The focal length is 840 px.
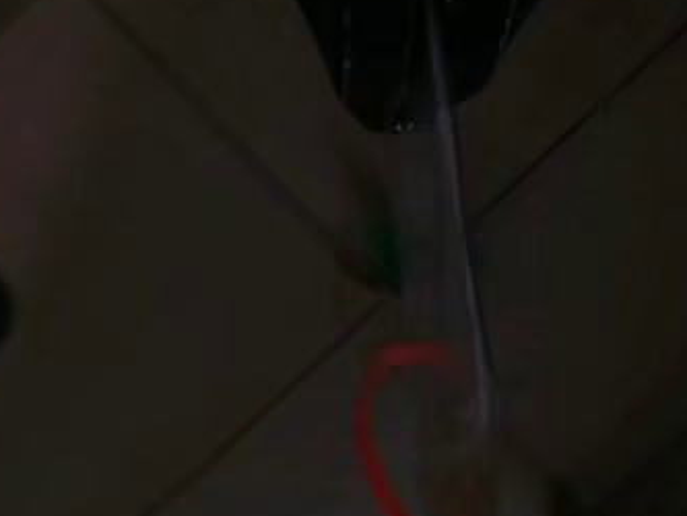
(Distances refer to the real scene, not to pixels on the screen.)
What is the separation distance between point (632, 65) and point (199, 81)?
0.394m

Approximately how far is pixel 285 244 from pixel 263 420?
0.165 m

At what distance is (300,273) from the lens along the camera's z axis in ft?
2.428

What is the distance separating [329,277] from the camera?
2.436ft

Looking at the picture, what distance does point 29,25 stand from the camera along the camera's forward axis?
28.71 inches

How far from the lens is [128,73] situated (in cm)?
73.2

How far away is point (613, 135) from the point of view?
757 mm

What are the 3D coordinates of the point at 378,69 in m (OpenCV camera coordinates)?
(0.004, -0.020, 0.089)

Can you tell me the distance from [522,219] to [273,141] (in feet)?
0.765

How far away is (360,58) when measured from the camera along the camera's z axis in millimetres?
87

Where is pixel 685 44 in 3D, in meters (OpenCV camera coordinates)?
(0.317, -0.197, 0.761)

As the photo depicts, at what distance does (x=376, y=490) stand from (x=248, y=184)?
30.1 cm

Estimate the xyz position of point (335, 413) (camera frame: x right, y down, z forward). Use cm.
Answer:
(-0.8, 14.0, 77.2)

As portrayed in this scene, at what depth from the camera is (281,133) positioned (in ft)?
2.424

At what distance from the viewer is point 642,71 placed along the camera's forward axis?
0.754 metres

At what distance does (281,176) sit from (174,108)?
0.371ft

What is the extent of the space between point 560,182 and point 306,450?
334 mm

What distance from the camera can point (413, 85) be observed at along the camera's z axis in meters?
0.091
